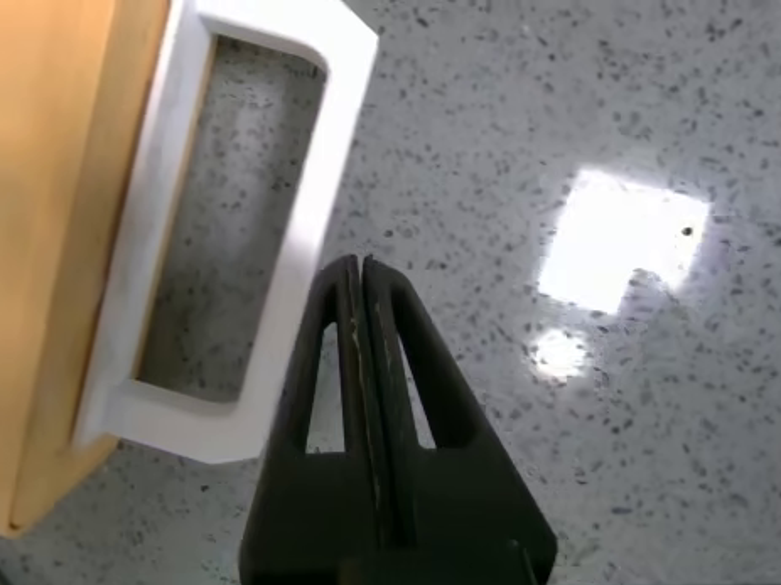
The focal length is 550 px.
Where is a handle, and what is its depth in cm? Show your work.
Position in the image: (210, 430)
Endpoints: (125, 202), (319, 249)
Span in pixels = sqrt((319 - 125)**2 + (249 - 202)**2) = 200 px
Actual span ~ 5.7 cm
Depth = focal length * actual span / span in pixels = 550 * 5.7 / 200 = 15.7 cm
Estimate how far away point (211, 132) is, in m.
0.204
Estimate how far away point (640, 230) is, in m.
0.194
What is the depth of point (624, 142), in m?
0.191
